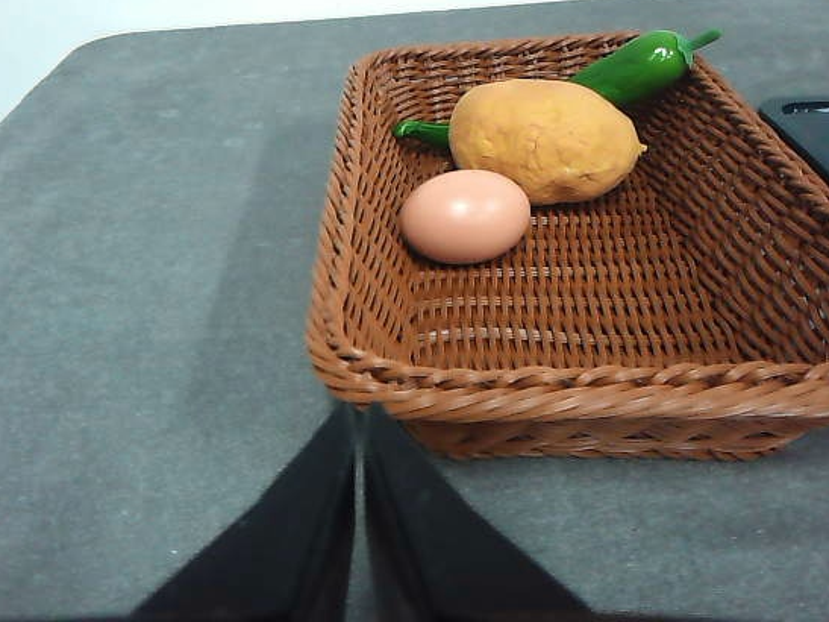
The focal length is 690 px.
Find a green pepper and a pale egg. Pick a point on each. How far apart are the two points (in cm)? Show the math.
Green pepper: pixel (644, 62), depth ≈ 36.7 cm
Pale egg: pixel (464, 216), depth ≈ 30.4 cm
Difference across the image ≈ 13.5 cm
Depth difference = 36.7 - 30.4 = 6.3 cm
Total distance = √(difference across the image² + depth difference²) = √(13.5² + 6.3²) = 14.9 cm
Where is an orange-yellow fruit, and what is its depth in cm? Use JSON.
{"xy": [544, 141], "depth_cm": 32.6}
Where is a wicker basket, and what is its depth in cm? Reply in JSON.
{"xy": [576, 402], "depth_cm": 19.1}
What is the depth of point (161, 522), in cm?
23.8
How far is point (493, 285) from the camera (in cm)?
31.4
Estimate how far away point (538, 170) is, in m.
0.33
